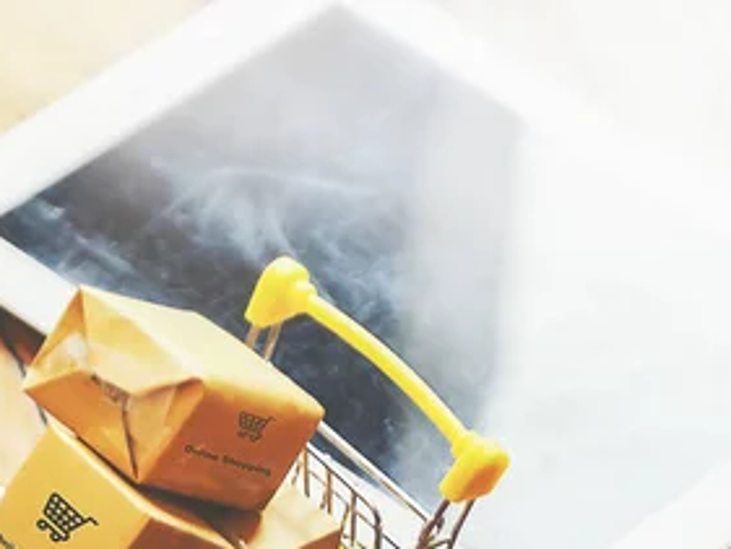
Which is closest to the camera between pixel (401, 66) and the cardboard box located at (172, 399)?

The cardboard box located at (172, 399)

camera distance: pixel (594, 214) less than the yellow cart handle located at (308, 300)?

No

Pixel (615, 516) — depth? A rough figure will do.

Approximately 79 centimetres

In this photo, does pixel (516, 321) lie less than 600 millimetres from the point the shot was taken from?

No

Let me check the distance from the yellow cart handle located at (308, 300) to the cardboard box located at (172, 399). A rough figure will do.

Approximately 8 centimetres

